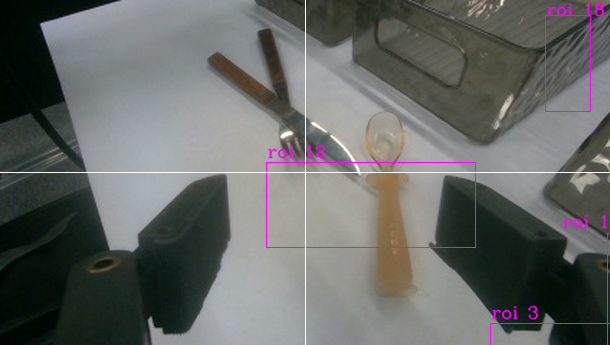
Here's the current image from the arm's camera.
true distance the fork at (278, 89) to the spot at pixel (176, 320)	234 millimeters
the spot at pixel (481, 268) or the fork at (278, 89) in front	the spot at pixel (481, 268)
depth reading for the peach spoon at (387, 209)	187 millimeters
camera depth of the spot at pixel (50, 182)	1099 millimeters
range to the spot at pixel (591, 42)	209 millimeters
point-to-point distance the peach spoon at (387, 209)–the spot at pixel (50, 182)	1315 millimeters
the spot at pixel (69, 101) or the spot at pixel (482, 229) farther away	the spot at pixel (69, 101)
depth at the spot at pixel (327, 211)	203 millimeters
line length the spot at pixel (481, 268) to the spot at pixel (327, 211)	127 millimeters
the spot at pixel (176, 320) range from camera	69 millimeters
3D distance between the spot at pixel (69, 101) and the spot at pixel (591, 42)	429 millimeters
